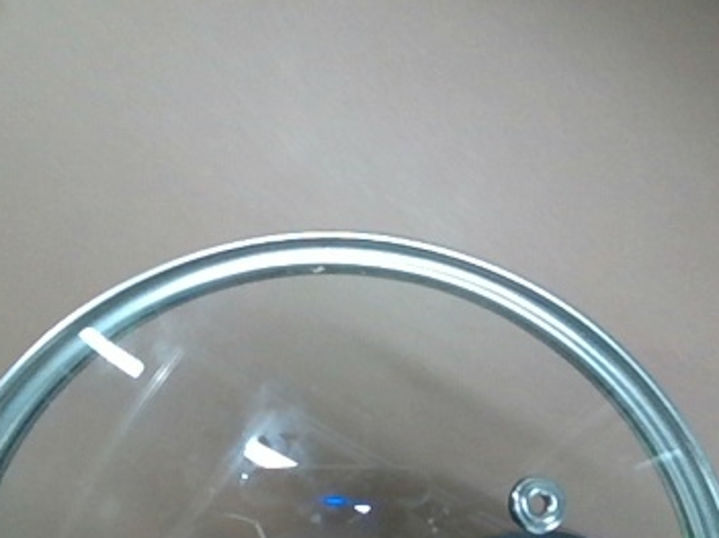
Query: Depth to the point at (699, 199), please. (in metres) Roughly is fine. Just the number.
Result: 0.41
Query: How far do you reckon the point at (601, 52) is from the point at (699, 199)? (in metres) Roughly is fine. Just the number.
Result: 0.09
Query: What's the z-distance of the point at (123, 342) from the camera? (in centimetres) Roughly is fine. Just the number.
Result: 23
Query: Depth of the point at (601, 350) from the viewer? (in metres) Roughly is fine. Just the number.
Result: 0.18
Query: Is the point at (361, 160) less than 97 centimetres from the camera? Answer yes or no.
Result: Yes
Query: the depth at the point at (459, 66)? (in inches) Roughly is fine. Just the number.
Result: 17
